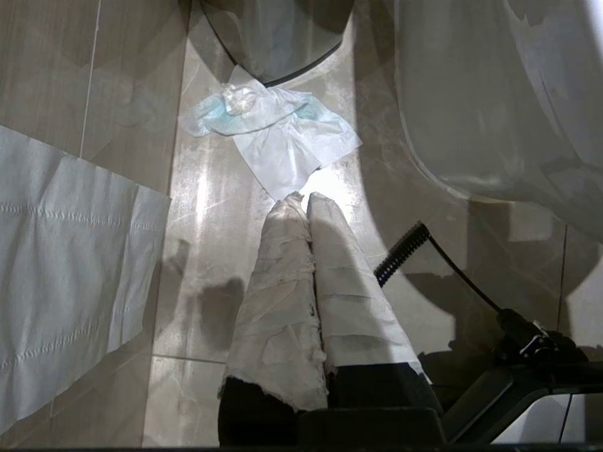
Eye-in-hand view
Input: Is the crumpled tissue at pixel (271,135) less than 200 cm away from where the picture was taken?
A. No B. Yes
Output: B.
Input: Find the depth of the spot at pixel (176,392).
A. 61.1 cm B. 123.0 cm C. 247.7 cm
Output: A.
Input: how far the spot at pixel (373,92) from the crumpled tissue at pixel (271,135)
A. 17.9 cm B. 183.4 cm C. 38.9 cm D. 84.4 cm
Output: A.
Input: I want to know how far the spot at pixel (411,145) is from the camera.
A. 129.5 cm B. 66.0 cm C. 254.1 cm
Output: B.
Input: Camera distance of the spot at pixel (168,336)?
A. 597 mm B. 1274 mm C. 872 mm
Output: A.
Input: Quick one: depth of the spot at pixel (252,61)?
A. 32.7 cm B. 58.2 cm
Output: B.
